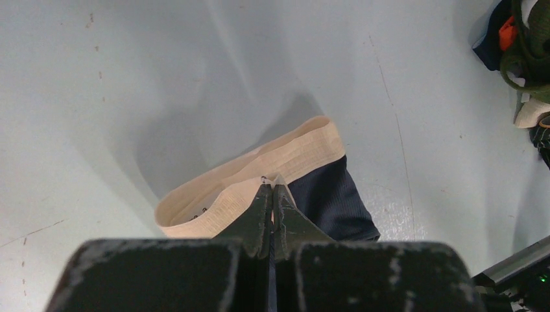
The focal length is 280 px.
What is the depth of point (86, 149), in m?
0.18
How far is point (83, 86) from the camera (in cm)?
16.9
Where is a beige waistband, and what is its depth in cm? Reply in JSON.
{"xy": [199, 208], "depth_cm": 21.2}
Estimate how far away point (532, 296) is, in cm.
40.7
